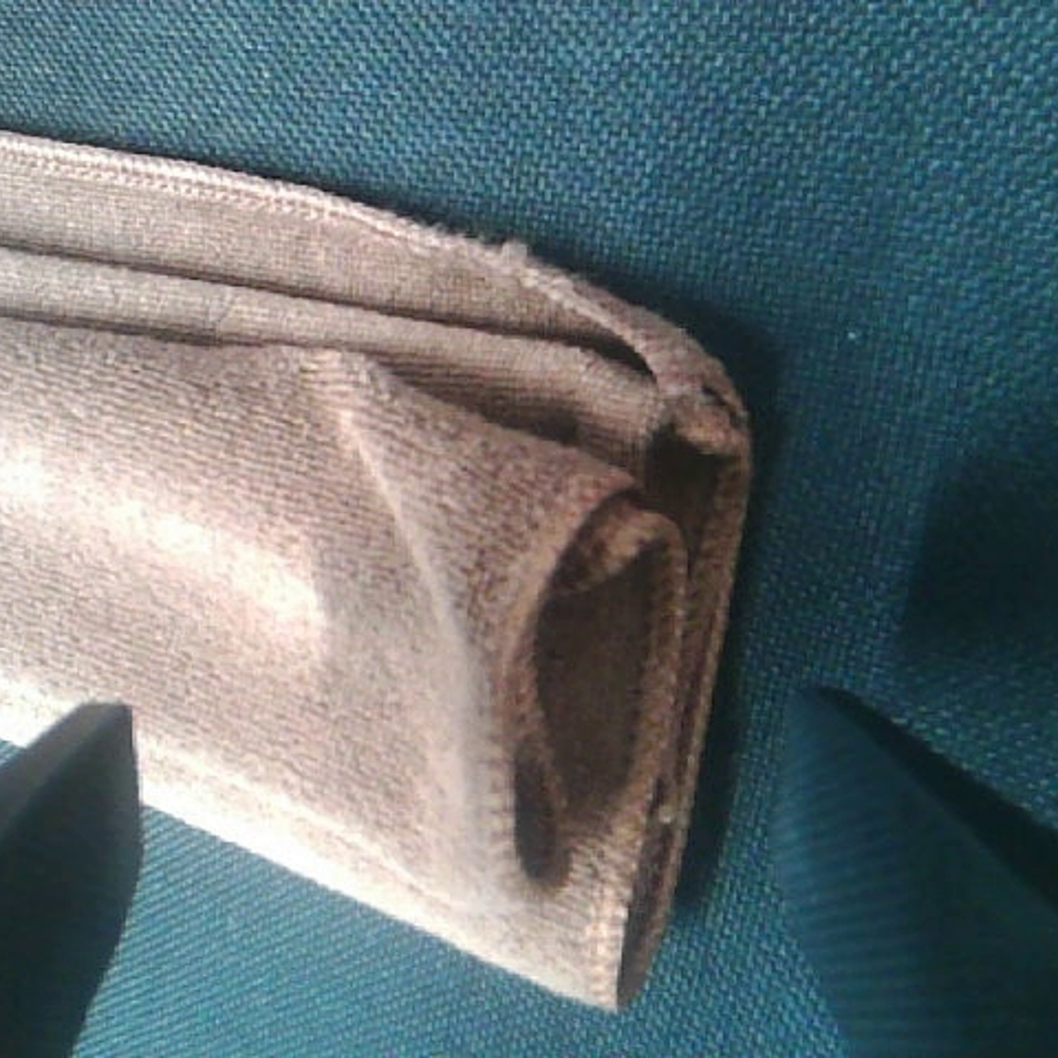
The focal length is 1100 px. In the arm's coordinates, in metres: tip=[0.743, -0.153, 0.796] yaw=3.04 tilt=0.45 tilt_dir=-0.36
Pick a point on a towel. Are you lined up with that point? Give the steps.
Towel: pixel (296, 472)
Where the gripper would land: (476, 750)
Gap right in the image ≈ -0.029 m
Gap up in the image ≈ 0.027 m
Image right, in the arm's axes = (cos(yaw), sin(yaw)) = (cos(3.04), sin(3.04)) = (-0.995, 0.101)
Image up, in the arm's axes = (-sin(yaw), cos(yaw)) = (-0.101, -0.995)
Move = gap right * image right + gap up * image up = -0.029 * (-0.995, 0.101) + 0.027 * (-0.101, -0.995) = (0.026, -0.030) m
Target = tip + move = (0.743, -0.153) + (0.026, -0.030) = (0.769, -0.183) m
Distance to move = sqrt(0.026^2 + (-0.030)^2) = 0.040 m
Lined up (within 0.02 m)? 0.040 >= 0.02, so no
